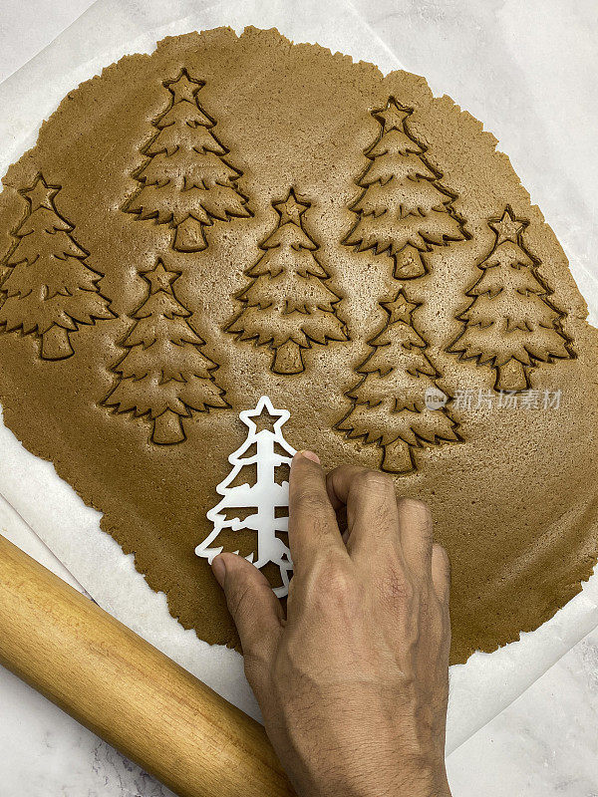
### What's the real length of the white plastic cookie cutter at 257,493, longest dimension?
9.5 cm end to end.

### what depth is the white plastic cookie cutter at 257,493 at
43.5 cm.

